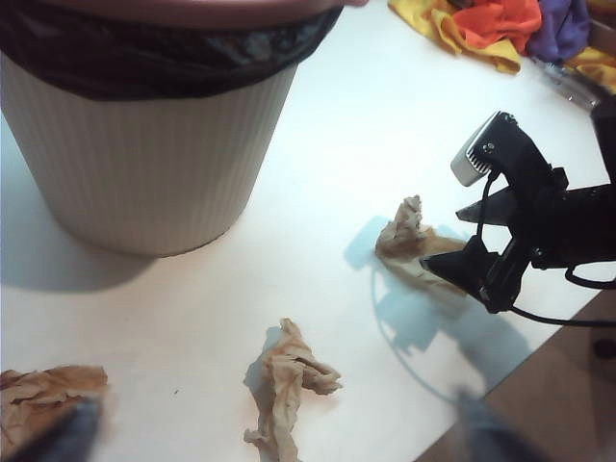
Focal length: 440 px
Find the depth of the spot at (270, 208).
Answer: The camera is 0.456m from the spot at (270, 208).
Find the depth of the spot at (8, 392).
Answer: The camera is 0.276m from the spot at (8, 392).
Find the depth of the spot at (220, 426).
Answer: The camera is 0.329m from the spot at (220, 426).
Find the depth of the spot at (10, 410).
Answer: The camera is 0.265m from the spot at (10, 410).
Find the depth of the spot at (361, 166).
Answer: The camera is 0.530m from the spot at (361, 166).
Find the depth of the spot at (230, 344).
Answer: The camera is 0.365m from the spot at (230, 344).
